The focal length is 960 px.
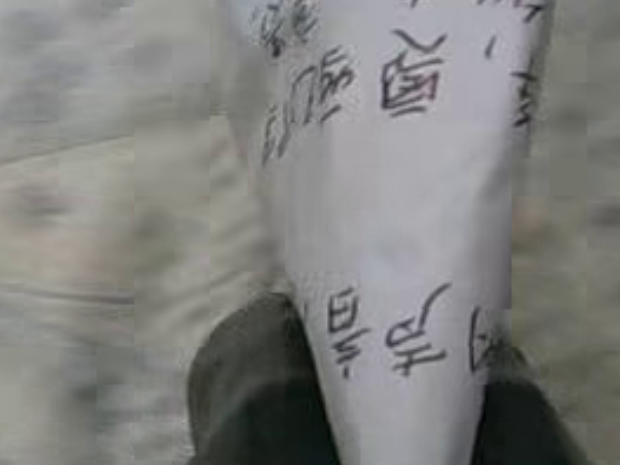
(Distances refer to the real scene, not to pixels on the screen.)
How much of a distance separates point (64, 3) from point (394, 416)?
3.80 inches

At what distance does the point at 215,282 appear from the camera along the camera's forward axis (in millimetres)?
114

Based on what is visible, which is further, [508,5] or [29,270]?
[29,270]

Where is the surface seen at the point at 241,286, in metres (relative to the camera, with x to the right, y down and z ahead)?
(-0.008, 0.007, 0.114)

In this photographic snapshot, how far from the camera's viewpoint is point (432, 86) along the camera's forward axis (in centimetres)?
6.8

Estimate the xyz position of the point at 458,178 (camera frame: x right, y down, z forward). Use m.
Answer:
(0.010, -0.004, 0.065)

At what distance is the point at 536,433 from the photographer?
0.067 m

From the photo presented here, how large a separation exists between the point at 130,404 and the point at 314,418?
1.55 inches

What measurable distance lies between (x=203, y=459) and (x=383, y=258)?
0.021 metres

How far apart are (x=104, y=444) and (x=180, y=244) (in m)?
0.029

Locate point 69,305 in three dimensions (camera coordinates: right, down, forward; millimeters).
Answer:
(-28, 9, 110)

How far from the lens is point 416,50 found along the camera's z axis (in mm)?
70

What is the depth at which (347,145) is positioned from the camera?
0.070 metres

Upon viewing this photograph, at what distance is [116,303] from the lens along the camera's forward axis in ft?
0.364

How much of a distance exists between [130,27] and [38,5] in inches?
0.52

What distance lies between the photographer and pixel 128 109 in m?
0.129

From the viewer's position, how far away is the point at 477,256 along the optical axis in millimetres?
64

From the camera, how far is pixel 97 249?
11.5 cm

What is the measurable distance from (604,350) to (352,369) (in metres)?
0.066

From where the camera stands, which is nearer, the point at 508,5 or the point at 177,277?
the point at 508,5
